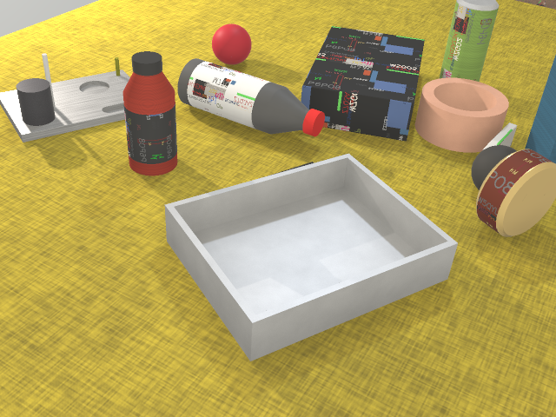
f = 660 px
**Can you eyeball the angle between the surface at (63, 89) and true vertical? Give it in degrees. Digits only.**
90

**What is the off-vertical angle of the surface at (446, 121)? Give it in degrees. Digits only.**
0

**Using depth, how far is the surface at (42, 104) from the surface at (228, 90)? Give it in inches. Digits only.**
8.4

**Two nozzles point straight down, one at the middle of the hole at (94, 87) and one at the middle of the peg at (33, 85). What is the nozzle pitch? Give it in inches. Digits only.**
3.9

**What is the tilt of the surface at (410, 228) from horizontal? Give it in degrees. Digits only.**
90

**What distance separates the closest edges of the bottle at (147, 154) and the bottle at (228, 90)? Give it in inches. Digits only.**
3.3

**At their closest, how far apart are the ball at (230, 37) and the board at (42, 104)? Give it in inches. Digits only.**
5.0

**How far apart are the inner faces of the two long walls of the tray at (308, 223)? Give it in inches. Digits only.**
6.0

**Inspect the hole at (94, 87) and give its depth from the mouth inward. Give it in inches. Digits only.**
0.2

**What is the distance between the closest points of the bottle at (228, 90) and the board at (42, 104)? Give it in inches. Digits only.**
1.1

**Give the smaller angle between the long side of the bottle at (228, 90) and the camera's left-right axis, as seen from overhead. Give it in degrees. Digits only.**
31

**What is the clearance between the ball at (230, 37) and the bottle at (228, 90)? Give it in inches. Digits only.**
3.1

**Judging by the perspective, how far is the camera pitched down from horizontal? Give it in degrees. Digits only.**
36

